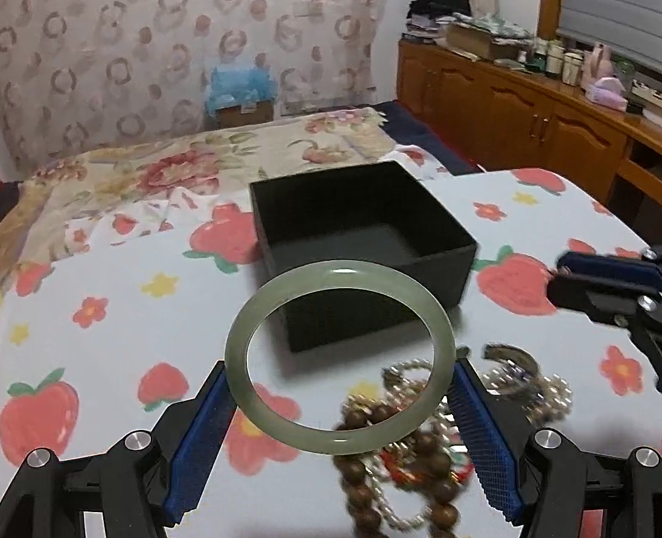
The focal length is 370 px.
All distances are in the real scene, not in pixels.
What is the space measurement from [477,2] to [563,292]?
219.0 cm

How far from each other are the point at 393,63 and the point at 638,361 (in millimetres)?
2295

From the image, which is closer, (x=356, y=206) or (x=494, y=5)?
(x=356, y=206)

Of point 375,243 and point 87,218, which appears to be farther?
point 87,218

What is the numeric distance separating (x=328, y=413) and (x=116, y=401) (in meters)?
0.137

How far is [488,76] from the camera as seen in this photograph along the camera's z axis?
1432 mm

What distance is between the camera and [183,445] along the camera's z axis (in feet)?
0.244

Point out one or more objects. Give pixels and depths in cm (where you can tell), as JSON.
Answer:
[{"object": "box", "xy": [362, 247], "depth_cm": 31.2}, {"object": "bangle", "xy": [338, 358]}]

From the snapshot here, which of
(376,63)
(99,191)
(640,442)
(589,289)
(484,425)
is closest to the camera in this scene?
(484,425)

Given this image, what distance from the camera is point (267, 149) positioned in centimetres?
115.2

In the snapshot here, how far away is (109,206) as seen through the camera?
0.911 m

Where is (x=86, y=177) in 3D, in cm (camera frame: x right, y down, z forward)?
(-80.6, -30.1, 100.3)

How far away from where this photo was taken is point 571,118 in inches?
43.39

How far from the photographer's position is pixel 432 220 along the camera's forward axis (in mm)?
269

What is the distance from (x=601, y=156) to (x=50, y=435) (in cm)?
151.7

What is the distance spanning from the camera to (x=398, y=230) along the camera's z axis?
1.061ft

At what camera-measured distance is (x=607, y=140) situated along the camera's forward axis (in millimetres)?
979

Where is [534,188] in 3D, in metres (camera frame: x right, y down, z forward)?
(0.249, -0.099, 0.399)
